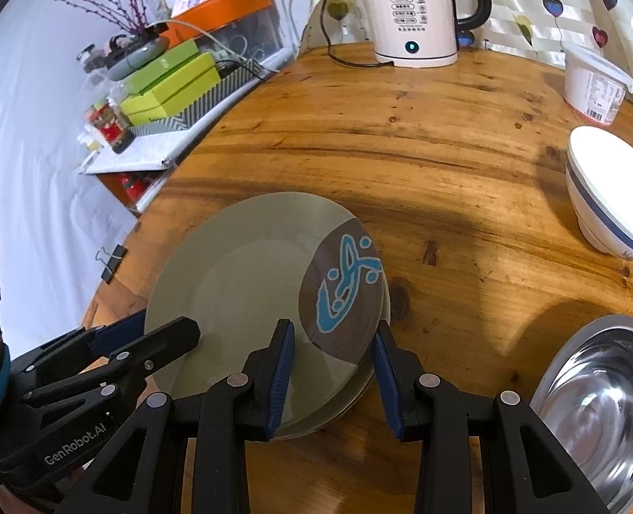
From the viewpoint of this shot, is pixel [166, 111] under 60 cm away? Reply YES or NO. YES
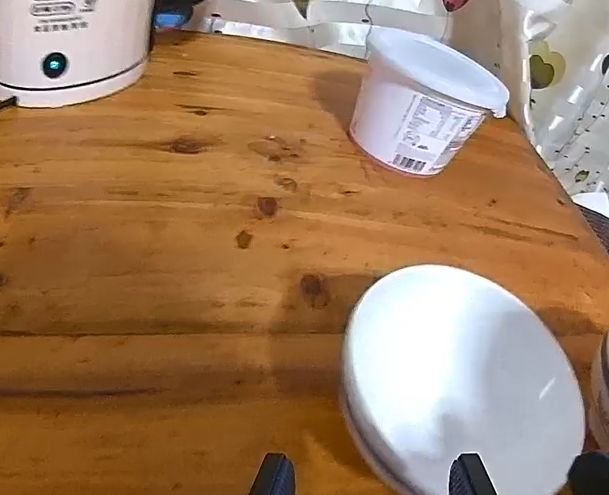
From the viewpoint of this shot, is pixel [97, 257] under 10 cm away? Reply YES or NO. NO
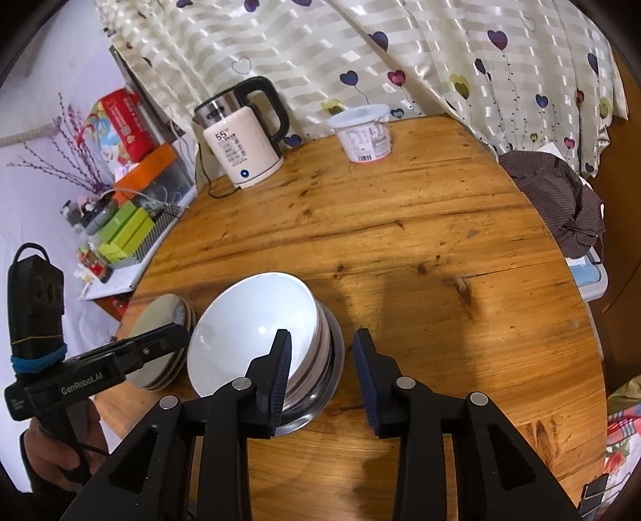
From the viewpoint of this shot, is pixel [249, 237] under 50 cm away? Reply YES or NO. YES
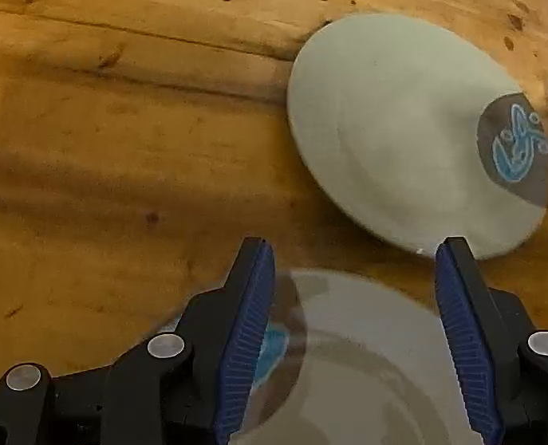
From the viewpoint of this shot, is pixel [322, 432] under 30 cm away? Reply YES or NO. YES
